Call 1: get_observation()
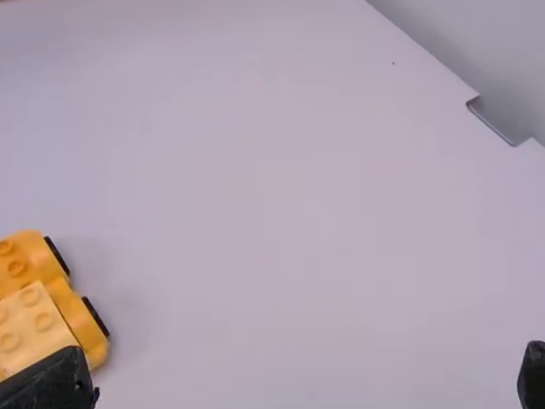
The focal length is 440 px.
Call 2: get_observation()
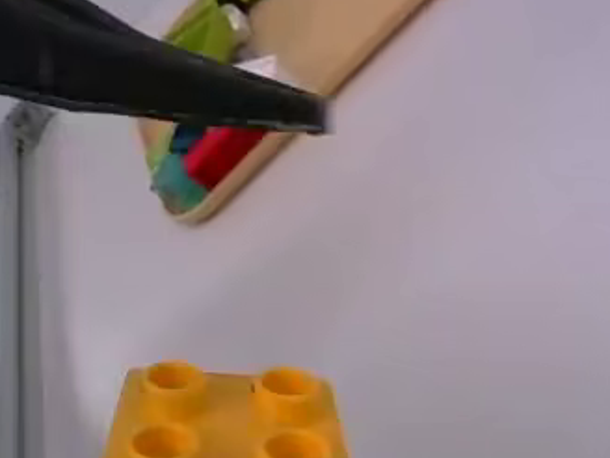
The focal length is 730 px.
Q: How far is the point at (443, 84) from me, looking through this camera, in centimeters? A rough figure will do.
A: The camera is 40 cm from the point at (443, 84).
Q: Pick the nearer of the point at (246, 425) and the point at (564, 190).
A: That would be the point at (246, 425).
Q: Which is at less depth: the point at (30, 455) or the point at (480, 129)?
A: the point at (480, 129)
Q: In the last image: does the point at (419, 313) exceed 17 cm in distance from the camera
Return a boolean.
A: True
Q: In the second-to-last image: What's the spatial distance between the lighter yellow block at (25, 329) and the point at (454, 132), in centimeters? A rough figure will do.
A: roughly 36 cm
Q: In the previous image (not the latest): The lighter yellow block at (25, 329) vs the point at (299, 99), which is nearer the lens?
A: It looks like the lighter yellow block at (25, 329) is nearer.
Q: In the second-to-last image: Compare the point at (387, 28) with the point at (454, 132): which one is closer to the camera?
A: The point at (454, 132) is closest.
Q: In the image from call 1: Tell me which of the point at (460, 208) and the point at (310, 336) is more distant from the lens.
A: The point at (460, 208) is the farther one.
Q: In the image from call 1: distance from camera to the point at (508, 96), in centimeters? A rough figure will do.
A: It's roughly 44 cm from the lens.
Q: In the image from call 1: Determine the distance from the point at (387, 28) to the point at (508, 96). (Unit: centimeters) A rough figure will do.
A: Somewhere around 15 cm.
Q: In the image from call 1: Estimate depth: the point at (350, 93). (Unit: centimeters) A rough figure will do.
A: It's 41 cm away.
